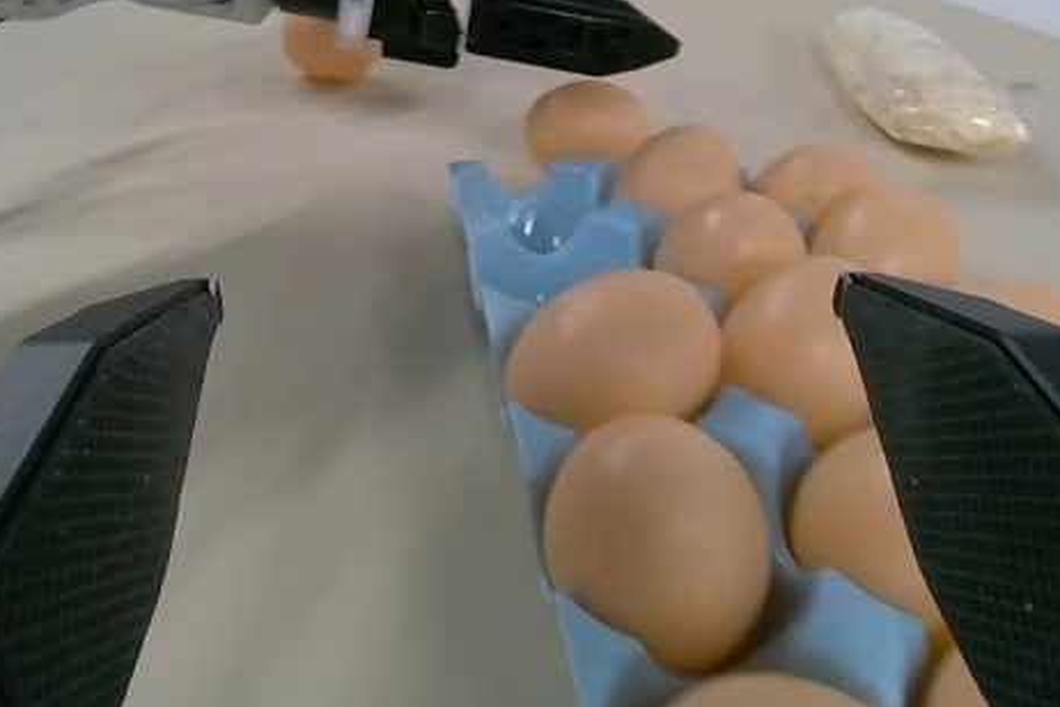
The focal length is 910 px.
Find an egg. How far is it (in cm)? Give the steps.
Position in the image: (655, 535)
Edges: (563, 466), (763, 604)
Span in the image = sqrt((763 - 563)**2 + (604 - 466)**2) = 243 px
Physical span ~ 4.3 cm
Distance = focal length * physical span / span in the image = 910 * 4.3 / 243 = 16.1 cm
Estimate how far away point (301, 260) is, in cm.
30.3
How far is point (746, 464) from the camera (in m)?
0.188
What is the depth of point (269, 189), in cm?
34.9
